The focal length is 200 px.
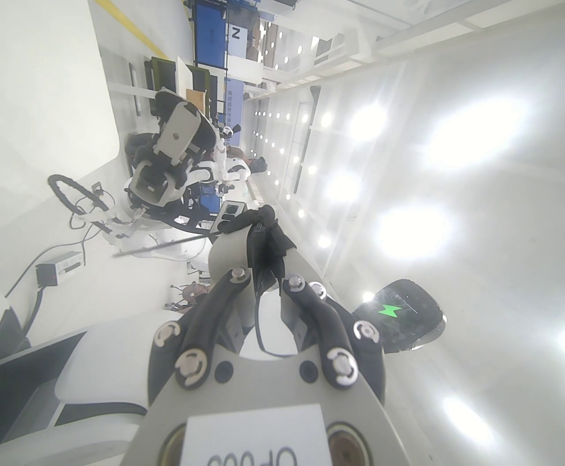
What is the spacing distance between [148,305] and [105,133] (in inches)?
116.18

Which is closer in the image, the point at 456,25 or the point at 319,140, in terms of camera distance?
the point at 456,25

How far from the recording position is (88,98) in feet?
1.442

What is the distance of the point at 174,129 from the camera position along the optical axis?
0.558ft

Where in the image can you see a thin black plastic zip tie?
(158,246)

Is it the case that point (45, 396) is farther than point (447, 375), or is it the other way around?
point (447, 375)

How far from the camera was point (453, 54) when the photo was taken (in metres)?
3.250

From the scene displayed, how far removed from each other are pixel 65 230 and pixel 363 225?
4812 mm

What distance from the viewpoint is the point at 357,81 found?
4.607 metres

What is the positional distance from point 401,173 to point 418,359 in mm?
3630

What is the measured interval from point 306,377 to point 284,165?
739.9 centimetres

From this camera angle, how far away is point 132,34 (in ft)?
6.965

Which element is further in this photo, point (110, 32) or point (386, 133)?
point (386, 133)

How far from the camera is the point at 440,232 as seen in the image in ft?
11.185

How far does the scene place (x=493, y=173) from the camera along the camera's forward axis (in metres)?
2.874

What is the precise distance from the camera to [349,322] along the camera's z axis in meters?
0.078

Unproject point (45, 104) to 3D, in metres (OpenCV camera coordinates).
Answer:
(-0.382, -0.214, 0.332)

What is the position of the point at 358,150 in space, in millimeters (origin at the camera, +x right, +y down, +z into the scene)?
(2038, -1895, 4613)
